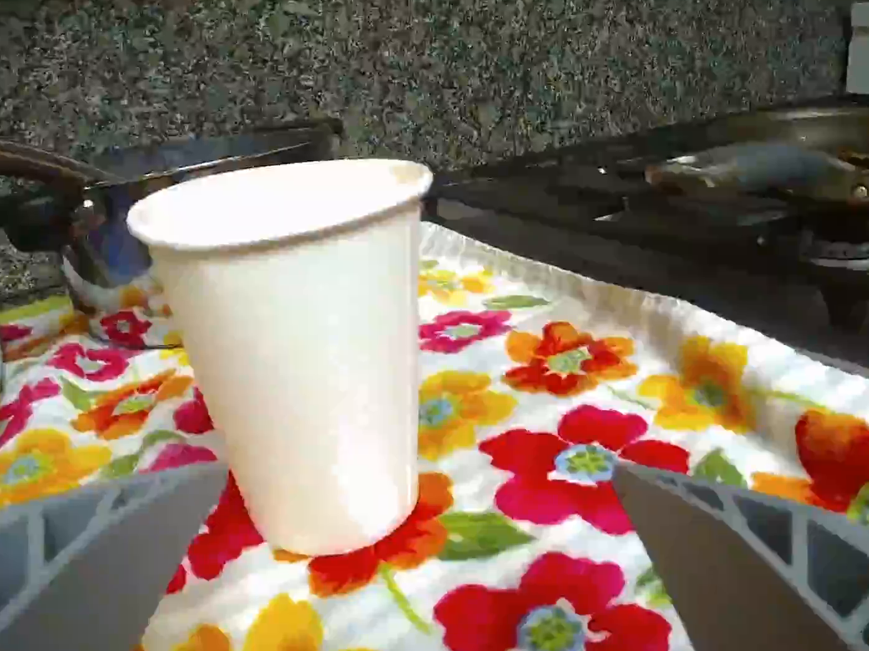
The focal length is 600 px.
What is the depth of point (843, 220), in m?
0.323
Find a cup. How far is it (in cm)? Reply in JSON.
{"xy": [302, 361], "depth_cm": 14.8}
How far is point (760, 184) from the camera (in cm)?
22.3
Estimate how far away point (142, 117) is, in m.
0.544
